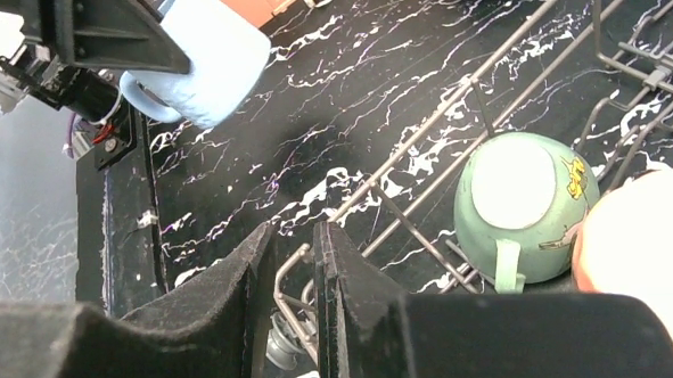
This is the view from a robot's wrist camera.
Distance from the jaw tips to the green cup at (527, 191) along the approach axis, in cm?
5.9 cm
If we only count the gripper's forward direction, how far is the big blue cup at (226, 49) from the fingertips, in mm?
215 mm
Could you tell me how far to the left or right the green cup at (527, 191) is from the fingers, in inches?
right by 4.6 in
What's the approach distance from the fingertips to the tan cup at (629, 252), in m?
0.006 m
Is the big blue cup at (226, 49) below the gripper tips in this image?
no
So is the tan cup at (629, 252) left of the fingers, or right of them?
right
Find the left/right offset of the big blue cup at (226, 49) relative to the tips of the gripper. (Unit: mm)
left by 60 mm
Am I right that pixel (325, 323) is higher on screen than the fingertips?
no
